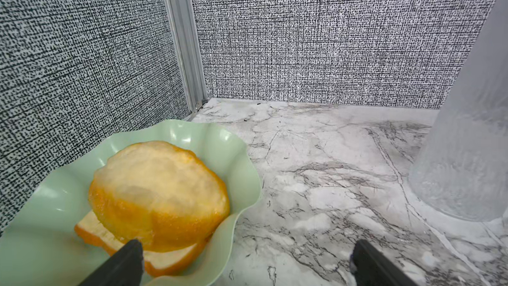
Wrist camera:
**Question:** How far do the arm's fingertips sit from the wavy green plate seen at (228,145)? In m, please. Answer in a sentence.
**Answer:** The distance from the fingertips to the wavy green plate seen at (228,145) is 0.175 m.

